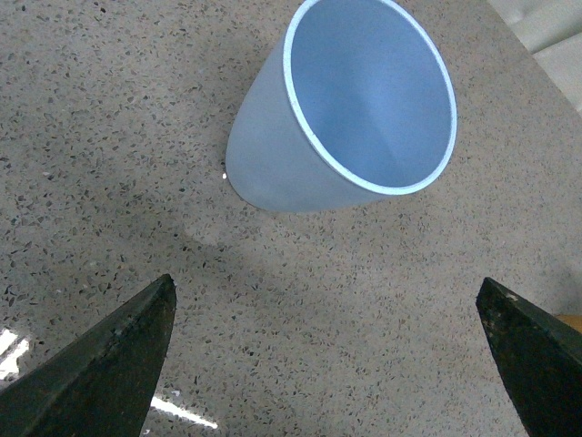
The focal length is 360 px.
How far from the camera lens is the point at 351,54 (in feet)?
0.525

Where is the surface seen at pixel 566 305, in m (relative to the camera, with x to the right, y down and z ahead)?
(0.272, 0.081, 0.355)

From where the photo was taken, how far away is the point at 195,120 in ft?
0.665

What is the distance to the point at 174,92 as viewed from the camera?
19.9 cm

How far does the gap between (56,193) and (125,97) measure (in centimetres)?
6.0

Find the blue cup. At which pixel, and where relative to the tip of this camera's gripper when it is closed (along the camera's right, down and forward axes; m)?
(354,108), offset (0.022, -0.077, 0.083)

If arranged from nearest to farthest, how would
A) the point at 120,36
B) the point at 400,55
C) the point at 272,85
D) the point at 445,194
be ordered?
the point at 272,85
the point at 400,55
the point at 120,36
the point at 445,194

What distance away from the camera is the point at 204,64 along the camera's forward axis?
0.210 m

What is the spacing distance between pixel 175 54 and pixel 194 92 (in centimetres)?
2.3

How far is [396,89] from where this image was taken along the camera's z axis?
0.164 metres

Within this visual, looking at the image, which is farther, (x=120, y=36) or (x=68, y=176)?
(x=120, y=36)

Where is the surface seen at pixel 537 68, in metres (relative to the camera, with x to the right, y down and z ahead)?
(0.276, -0.173, 0.402)

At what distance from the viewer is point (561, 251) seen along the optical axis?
36.5cm

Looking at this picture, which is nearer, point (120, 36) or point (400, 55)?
point (400, 55)

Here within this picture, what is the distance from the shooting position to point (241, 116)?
0.157 meters

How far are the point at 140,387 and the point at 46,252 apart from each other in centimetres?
11.1

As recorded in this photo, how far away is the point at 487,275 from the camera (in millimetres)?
304

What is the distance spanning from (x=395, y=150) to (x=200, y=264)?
0.373 feet
